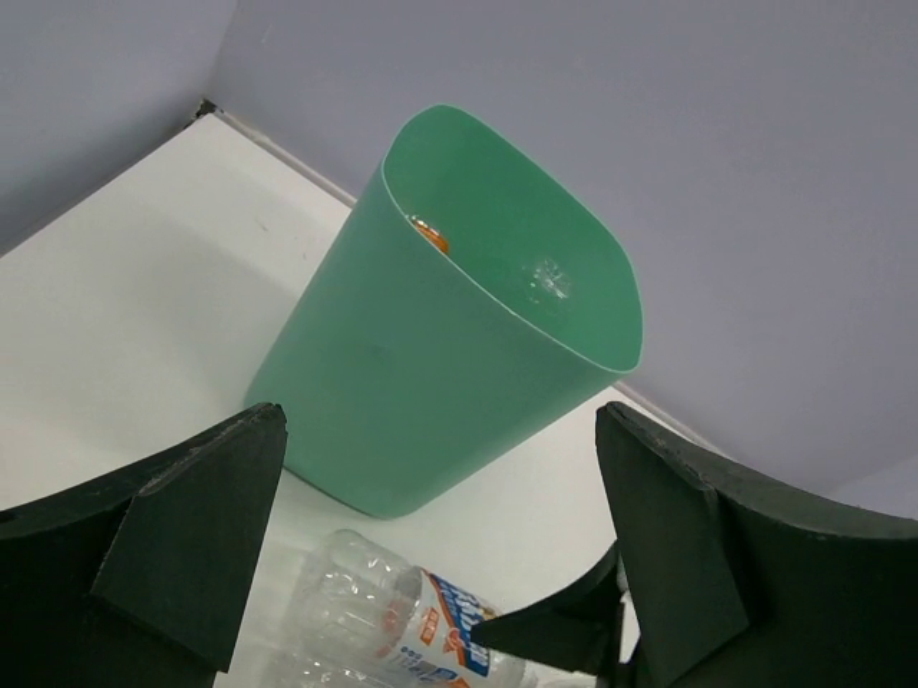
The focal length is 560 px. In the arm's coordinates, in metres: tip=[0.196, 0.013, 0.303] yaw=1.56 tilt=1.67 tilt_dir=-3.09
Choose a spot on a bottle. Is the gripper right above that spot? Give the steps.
Bottle: at (377, 615)
Going straight down, the gripper lands at: (158, 684)
Offset right in the picture ~ 0.114 m
Offset up in the picture ~ 0.050 m
Picture right, in the arm's axes = (cos(yaw), sin(yaw)) = (cos(1.56), sin(1.56)) = (0.011, 1.000)
Picture up, in the arm's axes = (-sin(yaw), cos(yaw)) = (-1.000, 0.011)
Move = offset right * picture right + offset up * picture up = 0.114 * (0.011, 1.000) + 0.050 * (-1.000, 0.011) = (-0.049, 0.115) m
Target = tip + move = (0.196, 0.013) + (-0.049, 0.115) = (0.147, 0.128) m
Distance to move = sqrt((-0.049)**2 + 0.115**2) = 0.125 m
Lined up (within 0.02 m)? 0.125 >= 0.02, so no
